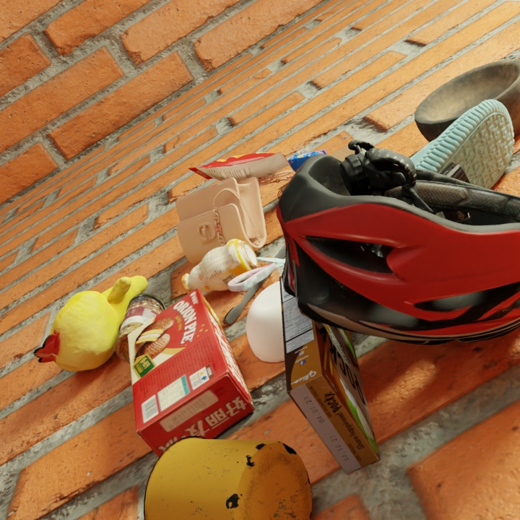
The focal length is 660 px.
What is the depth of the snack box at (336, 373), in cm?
60.9
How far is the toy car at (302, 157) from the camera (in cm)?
110.6
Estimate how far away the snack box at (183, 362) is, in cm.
77.9
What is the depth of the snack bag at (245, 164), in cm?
106.1
